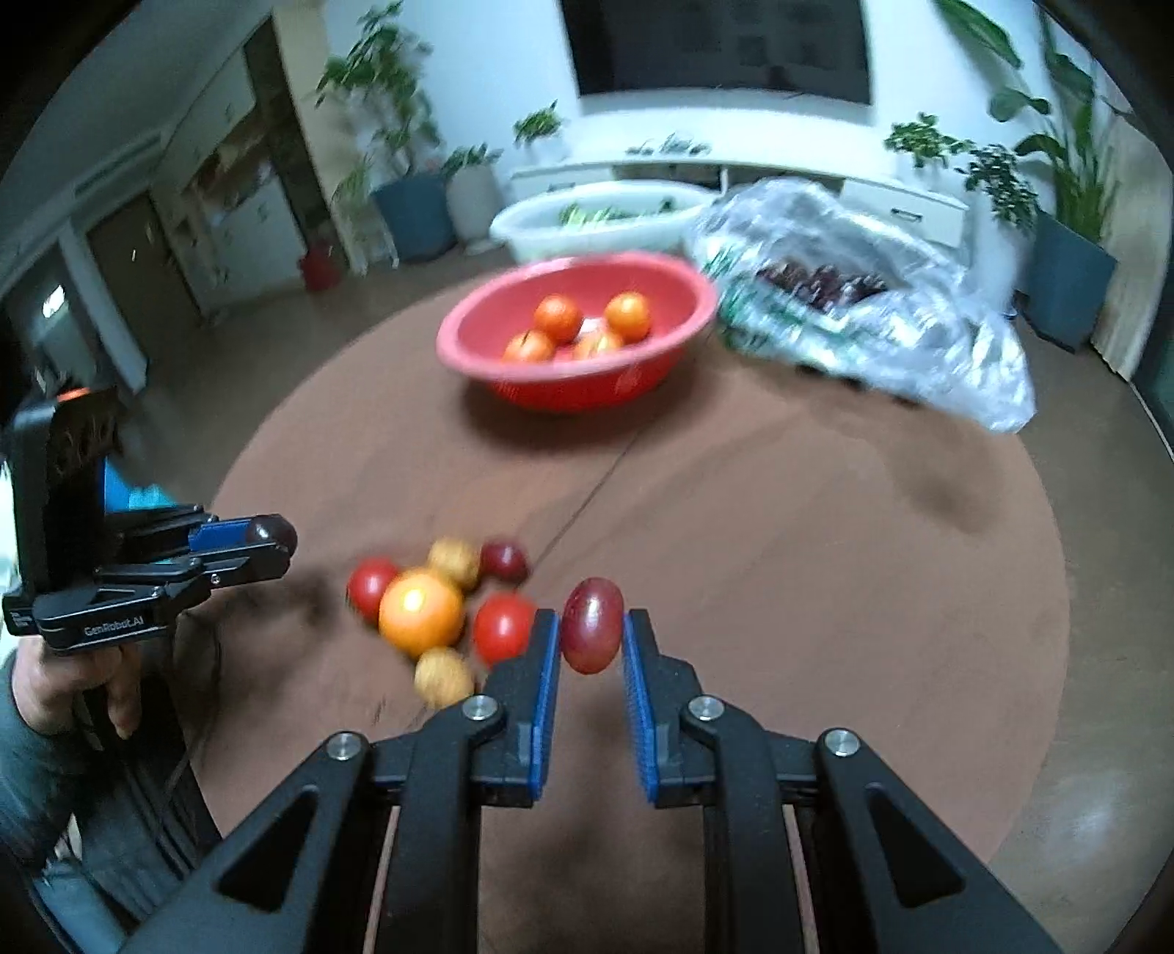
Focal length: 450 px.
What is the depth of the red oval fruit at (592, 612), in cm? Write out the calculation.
Actual size ≈ 2.8 cm
Edges: (588, 674), (595, 577)
Size in pixels = √((595 - 588)² + (674 - 577)²) = 97 px
Depth = focal length · actual size / size in pixels = 450 · 2.8 / 97 = 13.0 cm
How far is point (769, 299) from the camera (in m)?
0.26
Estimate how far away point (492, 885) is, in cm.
12.6
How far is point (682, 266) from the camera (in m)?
0.31
